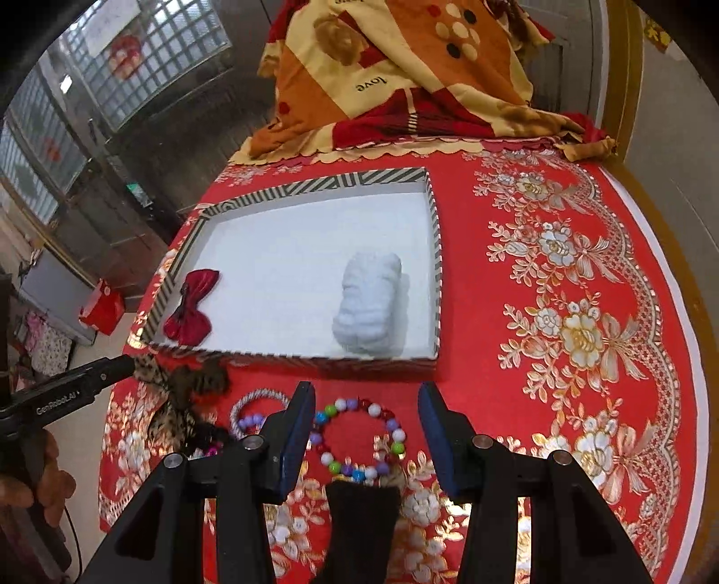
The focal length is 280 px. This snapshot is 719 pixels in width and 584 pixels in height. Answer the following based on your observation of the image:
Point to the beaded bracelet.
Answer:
[359,438]

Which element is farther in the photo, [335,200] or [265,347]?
[335,200]

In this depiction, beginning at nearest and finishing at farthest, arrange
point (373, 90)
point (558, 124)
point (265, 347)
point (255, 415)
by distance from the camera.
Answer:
point (255, 415) → point (265, 347) → point (558, 124) → point (373, 90)

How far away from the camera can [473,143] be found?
35.3 centimetres

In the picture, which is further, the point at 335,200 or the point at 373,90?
the point at 373,90

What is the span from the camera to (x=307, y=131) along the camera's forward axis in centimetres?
42.5

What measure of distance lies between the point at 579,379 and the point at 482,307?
0.359 ft

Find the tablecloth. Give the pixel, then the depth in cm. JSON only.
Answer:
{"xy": [584, 269], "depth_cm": 21.7}

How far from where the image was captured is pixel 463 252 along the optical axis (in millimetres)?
258

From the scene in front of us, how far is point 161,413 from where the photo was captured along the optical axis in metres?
0.195

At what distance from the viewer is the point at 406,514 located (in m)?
0.161

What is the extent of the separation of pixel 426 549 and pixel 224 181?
2.057 feet

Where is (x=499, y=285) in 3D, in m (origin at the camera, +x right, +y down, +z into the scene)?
(0.126, -0.031, 0.232)

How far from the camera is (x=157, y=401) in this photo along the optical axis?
24.9 centimetres

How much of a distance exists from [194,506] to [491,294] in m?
0.251

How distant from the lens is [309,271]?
0.923 feet

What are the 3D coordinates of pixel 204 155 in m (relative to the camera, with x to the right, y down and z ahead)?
(-0.545, -0.563, 0.720)

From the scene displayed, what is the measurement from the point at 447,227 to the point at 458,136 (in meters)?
0.233

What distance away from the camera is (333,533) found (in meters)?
0.141
